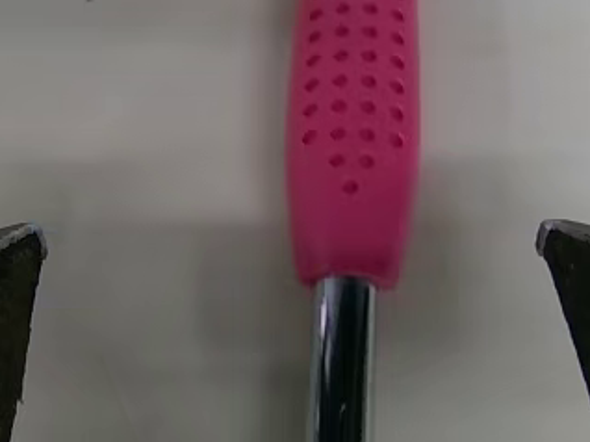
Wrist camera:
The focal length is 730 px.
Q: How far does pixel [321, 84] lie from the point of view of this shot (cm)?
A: ~12.1 cm.
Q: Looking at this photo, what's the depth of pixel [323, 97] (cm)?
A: ~12.0 cm.
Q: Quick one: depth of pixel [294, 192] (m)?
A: ~0.117 m.
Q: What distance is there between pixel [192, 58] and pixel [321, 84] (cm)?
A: ~2.6 cm.
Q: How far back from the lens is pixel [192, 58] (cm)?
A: ~13.1 cm.
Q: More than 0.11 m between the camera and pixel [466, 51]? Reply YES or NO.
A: YES.
